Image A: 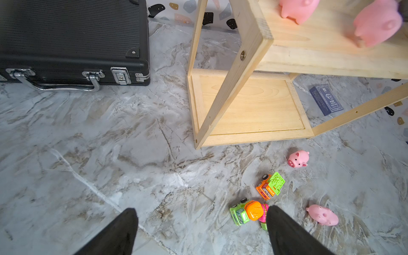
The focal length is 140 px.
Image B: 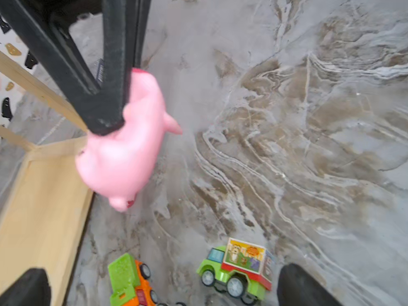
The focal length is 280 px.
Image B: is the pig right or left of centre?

left

